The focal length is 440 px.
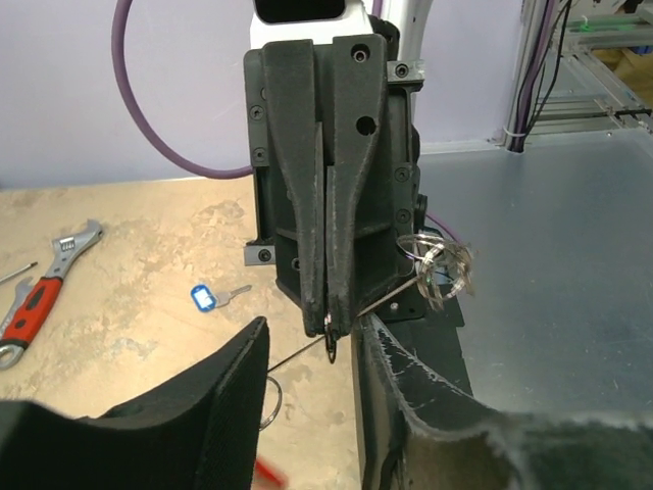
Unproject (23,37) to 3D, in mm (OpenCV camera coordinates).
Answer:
(-453, -311, 666)

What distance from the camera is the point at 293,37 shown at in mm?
197

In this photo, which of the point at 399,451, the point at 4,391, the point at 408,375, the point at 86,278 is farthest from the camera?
the point at 86,278

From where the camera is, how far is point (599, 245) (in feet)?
1.89

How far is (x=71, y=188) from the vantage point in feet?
2.57

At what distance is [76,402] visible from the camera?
474 millimetres

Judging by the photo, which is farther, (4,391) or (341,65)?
(4,391)

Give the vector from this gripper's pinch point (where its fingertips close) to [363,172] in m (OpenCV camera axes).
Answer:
(0.016, -0.050, 0.003)

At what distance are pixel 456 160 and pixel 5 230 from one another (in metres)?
0.74

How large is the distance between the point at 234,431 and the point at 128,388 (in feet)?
1.48

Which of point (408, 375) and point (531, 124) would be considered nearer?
point (408, 375)

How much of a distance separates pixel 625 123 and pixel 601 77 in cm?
20.3

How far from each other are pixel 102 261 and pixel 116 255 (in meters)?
0.02

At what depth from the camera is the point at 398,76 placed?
196 mm

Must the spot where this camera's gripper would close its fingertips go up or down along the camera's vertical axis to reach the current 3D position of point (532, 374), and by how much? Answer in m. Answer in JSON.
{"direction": "down", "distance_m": 0.109}

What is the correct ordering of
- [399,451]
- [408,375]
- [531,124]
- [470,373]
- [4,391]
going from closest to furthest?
1. [399,451]
2. [408,375]
3. [470,373]
4. [4,391]
5. [531,124]

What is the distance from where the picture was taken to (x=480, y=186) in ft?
2.27

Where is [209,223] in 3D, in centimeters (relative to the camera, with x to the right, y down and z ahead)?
(-18.0, -3.4, 68.3)

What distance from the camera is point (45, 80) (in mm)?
711

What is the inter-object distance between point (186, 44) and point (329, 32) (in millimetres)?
556

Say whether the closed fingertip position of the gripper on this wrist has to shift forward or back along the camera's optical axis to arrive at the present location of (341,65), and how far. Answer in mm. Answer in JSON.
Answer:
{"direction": "forward", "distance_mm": 23}

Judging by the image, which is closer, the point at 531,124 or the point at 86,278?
the point at 86,278

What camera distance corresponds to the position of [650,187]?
25.94 inches

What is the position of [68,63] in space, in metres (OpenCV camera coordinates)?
(-0.402, -0.282, 0.692)

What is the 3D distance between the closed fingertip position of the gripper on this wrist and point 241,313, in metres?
0.42

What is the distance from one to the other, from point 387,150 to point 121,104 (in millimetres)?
695

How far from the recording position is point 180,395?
0.08m
